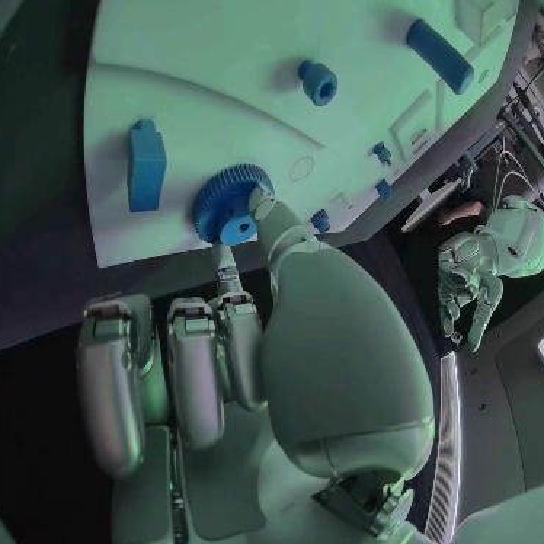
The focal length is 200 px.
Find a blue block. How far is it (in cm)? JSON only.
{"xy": [147, 166], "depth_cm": 5.4}
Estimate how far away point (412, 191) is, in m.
0.45
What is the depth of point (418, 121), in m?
0.15
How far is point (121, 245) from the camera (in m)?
0.10
